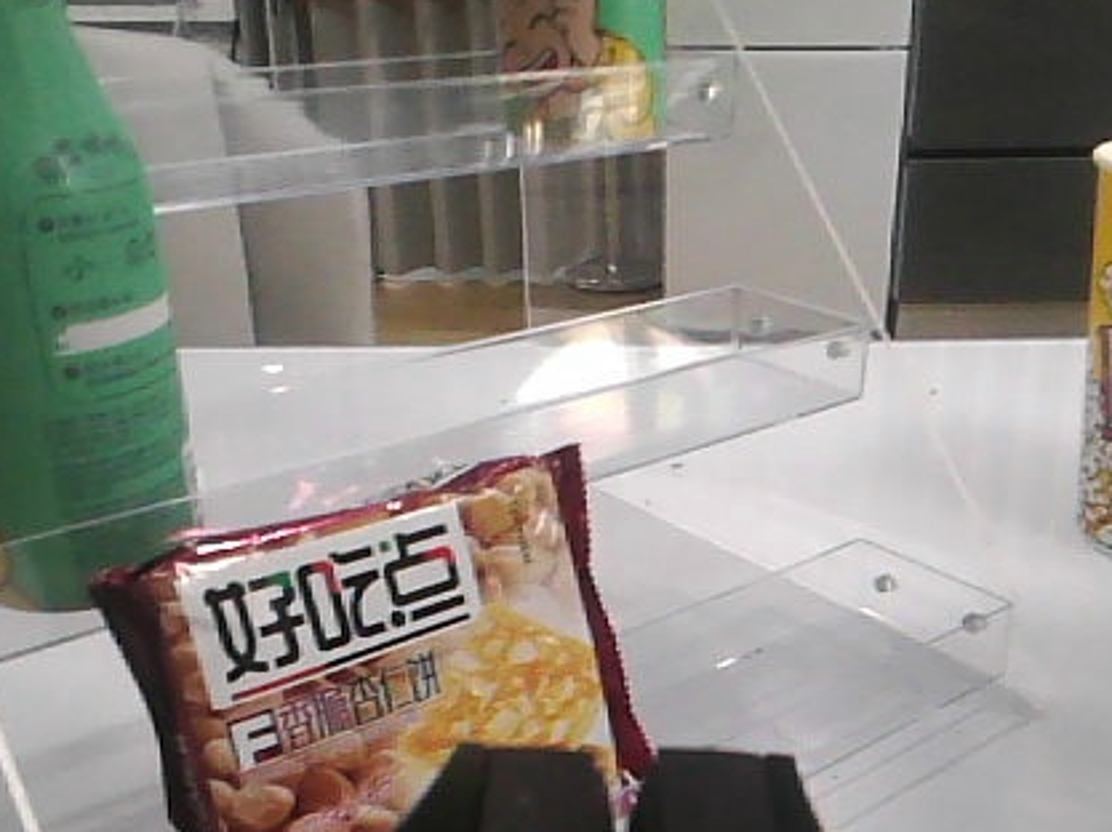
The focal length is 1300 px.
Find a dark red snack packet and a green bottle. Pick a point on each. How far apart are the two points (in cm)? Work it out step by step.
Dark red snack packet: at (385, 686), depth ~ 35.0 cm
Green bottle: at (22, 286), depth ~ 31.5 cm
Difference across the image ~ 12.8 cm
Depth difference = 35.0 - 31.5 = 3.5 cm
Straight-line distance = sqrt(difference across the image**2 + depth difference**2) = sqrt(12.8**2 + 3.5**2) = 13.3 cm
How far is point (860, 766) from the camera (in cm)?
46.4
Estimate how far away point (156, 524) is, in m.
0.347
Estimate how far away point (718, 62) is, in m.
0.520
